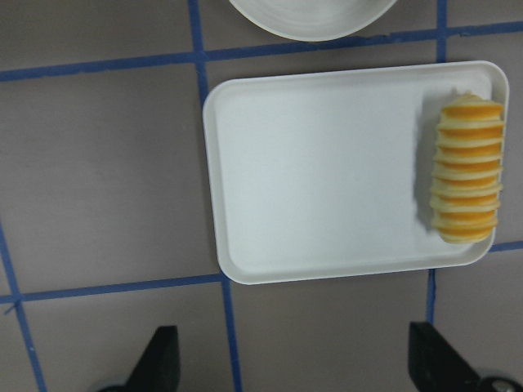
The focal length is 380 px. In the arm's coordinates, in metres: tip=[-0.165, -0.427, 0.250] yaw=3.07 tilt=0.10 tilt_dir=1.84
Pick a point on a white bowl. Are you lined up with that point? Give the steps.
White bowl: pixel (295, 20)
Where the gripper would land: (266, 199)
Error right in the picture: about 0.031 m
Error up in the picture: about 0.178 m
Picture right, in the arm's axes = (cos(yaw), sin(yaw)) = (cos(3.07), sin(3.07)) = (-0.997, 0.072)
Picture up, in the arm's axes = (-sin(yaw), cos(yaw)) = (-0.072, -0.997)
Move = error right * picture right + error up * picture up = 0.031 * (-0.997, 0.072) + 0.178 * (-0.072, -0.997) = (-0.044, -0.175) m
New position = tip + move = (-0.165, -0.427) + (-0.044, -0.175) = (-0.209, -0.602) m
Distance to move = sqrt((-0.044)^2 + (-0.175)^2) = 0.180 m
Lined up (within 0.02 m)? 0.180 >= 0.02, so no
